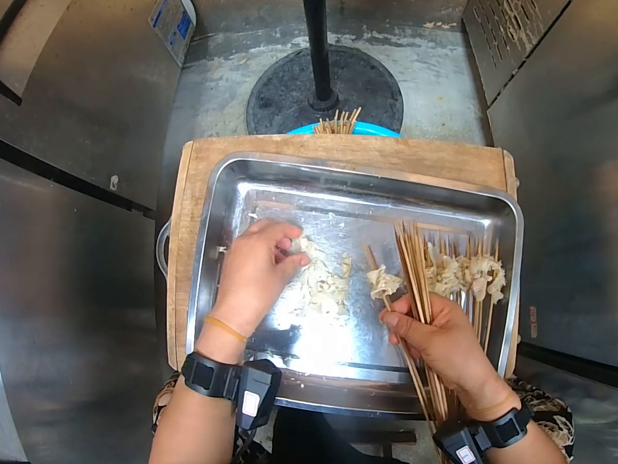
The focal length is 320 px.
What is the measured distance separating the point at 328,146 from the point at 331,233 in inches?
4.62

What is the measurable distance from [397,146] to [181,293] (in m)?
0.35

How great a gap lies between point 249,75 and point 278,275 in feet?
2.46

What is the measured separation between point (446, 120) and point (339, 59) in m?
0.35

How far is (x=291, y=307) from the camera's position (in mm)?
380

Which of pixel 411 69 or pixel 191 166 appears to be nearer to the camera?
pixel 191 166

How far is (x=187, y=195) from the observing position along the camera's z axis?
42.5 centimetres

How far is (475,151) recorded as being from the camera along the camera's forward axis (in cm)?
39.3

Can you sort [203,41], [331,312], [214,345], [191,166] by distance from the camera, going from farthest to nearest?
[203,41] > [191,166] > [331,312] > [214,345]

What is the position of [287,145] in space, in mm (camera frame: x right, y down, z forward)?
(-31, -117, 420)

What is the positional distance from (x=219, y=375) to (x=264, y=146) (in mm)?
295

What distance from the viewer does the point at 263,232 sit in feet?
1.07

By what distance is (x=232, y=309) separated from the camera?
28.2 centimetres

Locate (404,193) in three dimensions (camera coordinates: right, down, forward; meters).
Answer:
(0.119, -0.049, 0.384)

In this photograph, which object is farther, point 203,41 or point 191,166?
point 203,41

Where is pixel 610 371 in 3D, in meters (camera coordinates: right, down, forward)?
(0.395, 0.193, 0.248)

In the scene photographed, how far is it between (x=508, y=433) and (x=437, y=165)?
0.34 meters

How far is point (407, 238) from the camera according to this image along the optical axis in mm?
296

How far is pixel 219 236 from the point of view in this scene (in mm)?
389

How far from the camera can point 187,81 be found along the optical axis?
0.88 meters

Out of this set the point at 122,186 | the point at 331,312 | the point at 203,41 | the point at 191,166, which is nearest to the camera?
the point at 331,312

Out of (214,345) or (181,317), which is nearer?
(214,345)

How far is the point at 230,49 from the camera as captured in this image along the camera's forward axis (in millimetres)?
859
